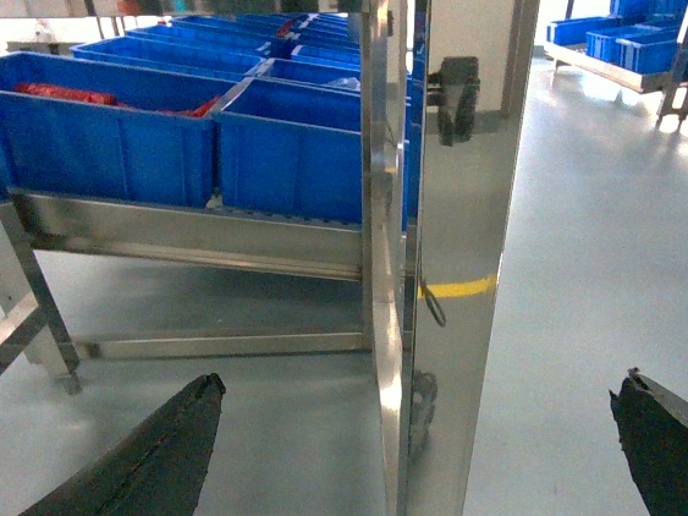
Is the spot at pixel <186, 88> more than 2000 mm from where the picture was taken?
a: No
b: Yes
a
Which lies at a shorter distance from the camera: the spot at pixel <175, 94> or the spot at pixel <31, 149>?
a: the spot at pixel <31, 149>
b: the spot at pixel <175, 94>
a
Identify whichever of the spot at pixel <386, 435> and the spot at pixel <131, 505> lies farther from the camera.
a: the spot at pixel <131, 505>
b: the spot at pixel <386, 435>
b
